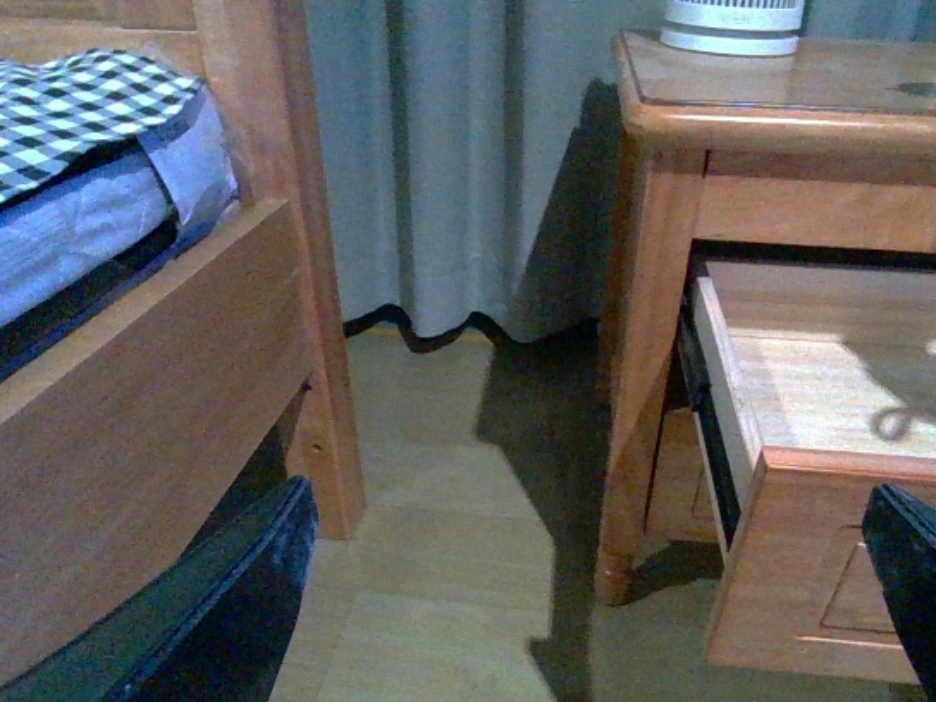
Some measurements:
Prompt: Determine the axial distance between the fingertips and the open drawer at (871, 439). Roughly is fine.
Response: Approximately 0.21 m.

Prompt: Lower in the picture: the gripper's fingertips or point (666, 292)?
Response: The gripper's fingertips.

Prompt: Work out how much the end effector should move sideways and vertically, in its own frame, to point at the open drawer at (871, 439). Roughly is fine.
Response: 0.17 m right, 0.15 m down.

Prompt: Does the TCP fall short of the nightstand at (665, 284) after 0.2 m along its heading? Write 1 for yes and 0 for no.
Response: 1

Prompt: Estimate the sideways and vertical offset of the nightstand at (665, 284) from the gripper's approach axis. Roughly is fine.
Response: 0.09 m right, 0.12 m down.

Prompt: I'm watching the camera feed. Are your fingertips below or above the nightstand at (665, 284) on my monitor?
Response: Below.

